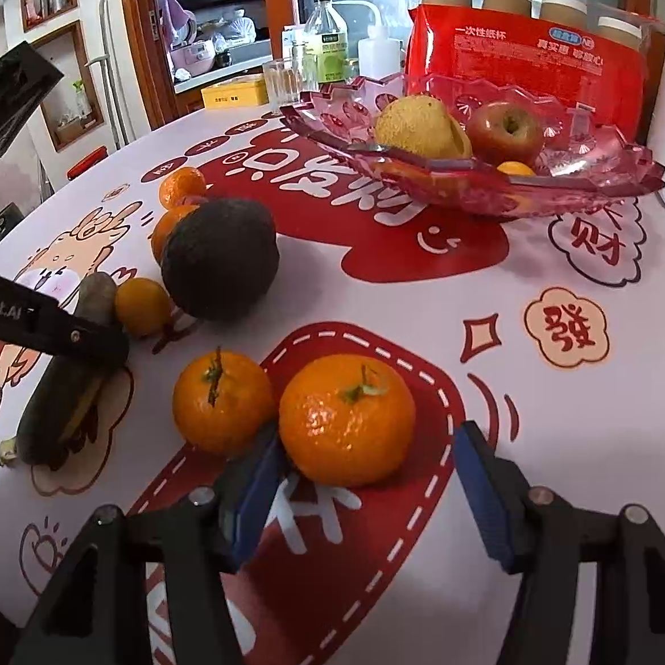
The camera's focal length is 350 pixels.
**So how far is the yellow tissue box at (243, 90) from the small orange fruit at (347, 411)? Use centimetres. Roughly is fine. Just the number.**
63

